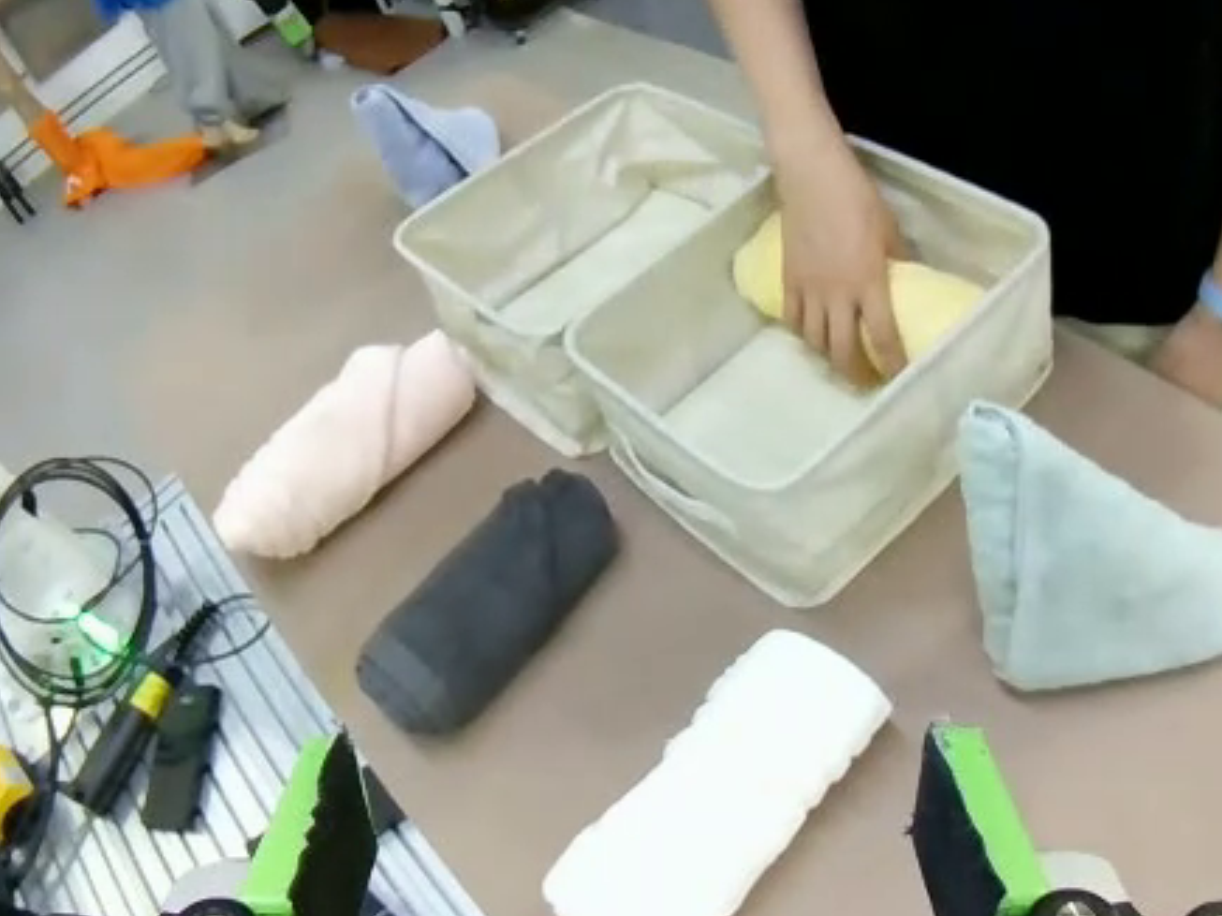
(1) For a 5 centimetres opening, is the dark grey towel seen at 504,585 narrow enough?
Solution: nope
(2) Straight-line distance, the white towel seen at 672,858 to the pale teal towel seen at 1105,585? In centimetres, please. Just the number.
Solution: 27.5
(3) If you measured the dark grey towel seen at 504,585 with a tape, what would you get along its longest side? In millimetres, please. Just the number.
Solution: 206
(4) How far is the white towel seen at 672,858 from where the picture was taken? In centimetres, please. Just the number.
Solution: 51.5
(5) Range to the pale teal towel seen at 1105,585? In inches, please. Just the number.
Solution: 20.2
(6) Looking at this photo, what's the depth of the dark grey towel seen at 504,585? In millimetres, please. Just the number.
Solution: 658
